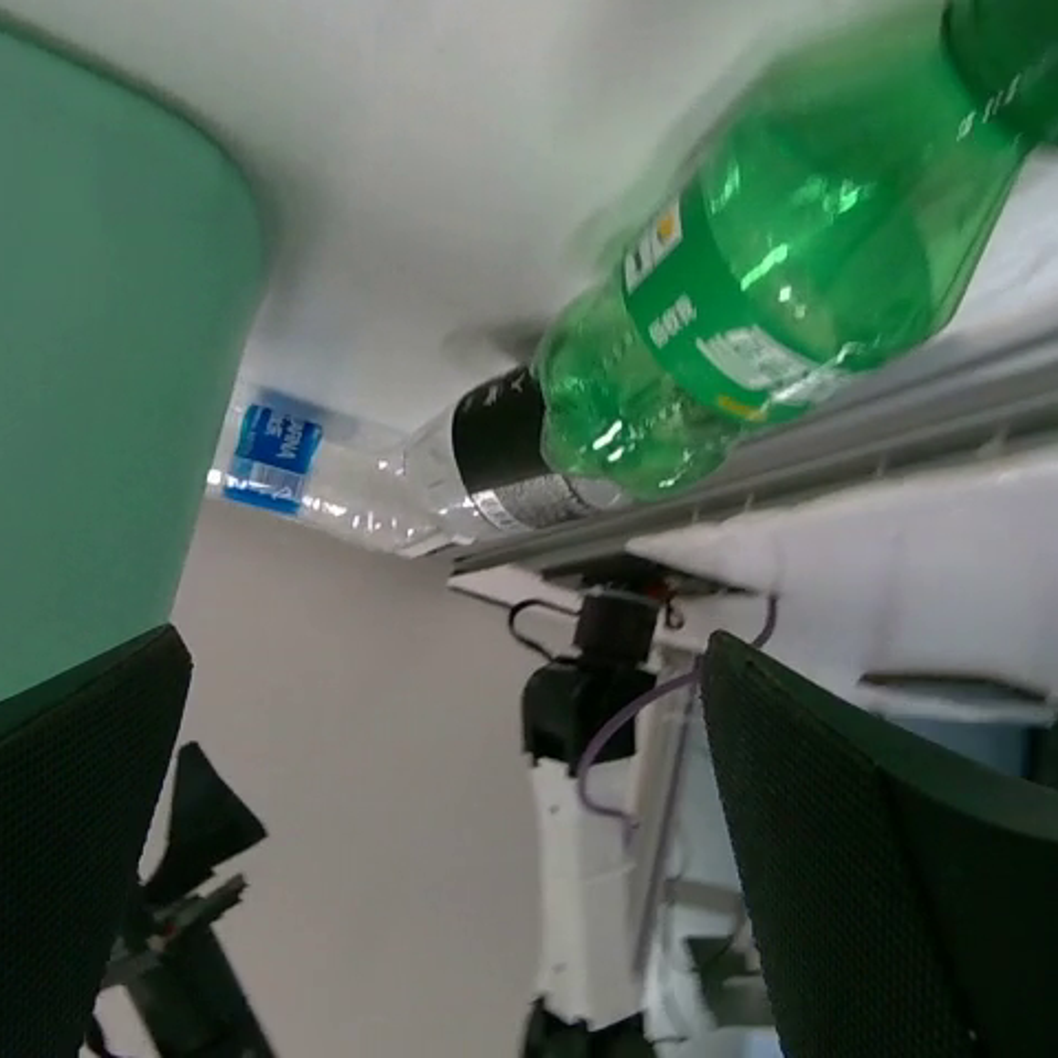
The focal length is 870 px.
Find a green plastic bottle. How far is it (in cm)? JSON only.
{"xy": [816, 252], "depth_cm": 16.0}
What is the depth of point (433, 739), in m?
0.960
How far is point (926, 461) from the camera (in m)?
0.346
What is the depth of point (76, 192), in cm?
22.4
